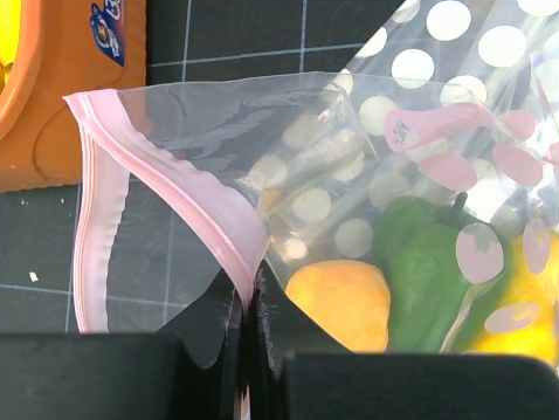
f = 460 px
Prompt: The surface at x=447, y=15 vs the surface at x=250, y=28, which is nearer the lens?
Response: the surface at x=447, y=15

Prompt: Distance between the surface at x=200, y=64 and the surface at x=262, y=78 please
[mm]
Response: about 64 mm

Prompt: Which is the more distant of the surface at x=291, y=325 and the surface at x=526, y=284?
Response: the surface at x=526, y=284

